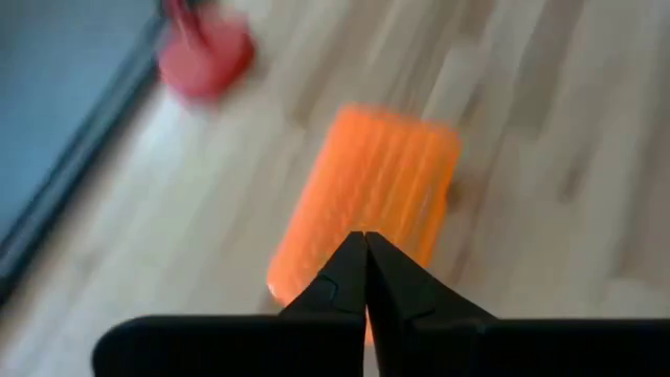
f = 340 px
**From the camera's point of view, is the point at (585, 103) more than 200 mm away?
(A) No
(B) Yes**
(B)

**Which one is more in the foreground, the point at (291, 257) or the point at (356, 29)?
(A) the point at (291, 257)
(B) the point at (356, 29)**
(A)

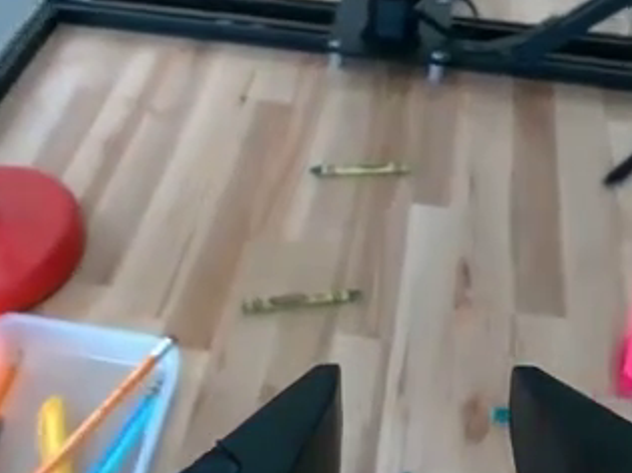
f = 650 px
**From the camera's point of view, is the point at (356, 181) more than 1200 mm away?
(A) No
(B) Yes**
(A)

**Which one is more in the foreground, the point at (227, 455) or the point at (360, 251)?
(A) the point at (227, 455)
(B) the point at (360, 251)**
(A)

